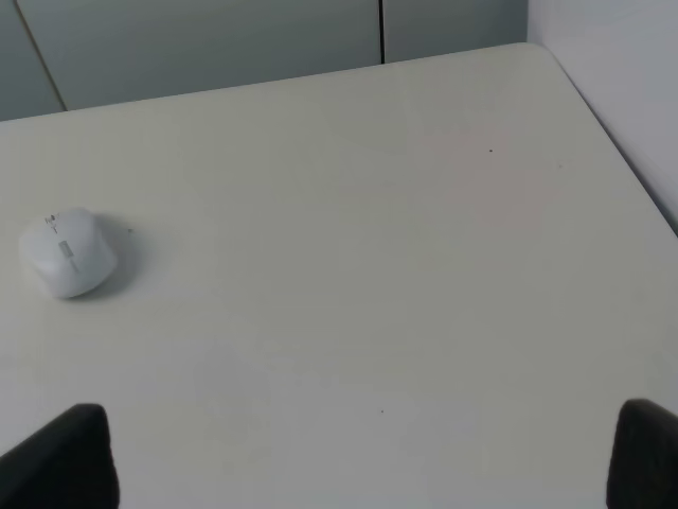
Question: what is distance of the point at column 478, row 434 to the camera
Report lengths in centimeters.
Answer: 38.6 cm.

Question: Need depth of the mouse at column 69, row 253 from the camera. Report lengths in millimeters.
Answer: 474 mm.

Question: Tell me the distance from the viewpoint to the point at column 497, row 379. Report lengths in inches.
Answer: 16.1 in.

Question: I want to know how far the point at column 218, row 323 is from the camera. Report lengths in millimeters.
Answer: 460 mm.

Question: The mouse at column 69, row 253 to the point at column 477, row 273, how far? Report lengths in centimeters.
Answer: 30.0 cm.

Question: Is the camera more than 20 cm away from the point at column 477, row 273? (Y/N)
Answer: Y.

